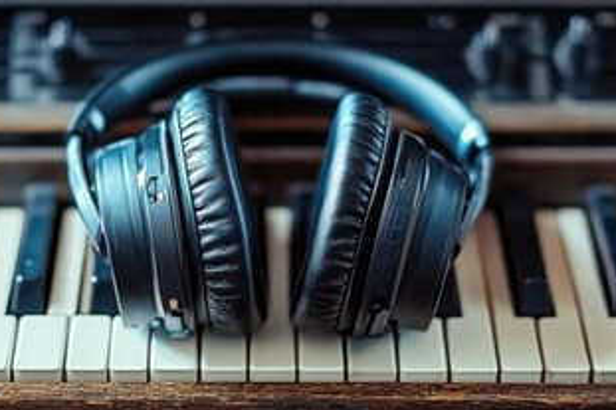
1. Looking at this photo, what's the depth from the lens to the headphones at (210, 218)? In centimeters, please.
Looks like 102.9 cm.
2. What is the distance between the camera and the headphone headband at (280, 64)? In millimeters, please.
1174 mm from the camera.
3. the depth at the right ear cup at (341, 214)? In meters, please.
That's 1.029 m.
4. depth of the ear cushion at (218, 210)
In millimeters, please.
Somewhere near 1027 mm.
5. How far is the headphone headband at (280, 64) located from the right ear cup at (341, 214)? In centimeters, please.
The distance is about 16.5 cm.
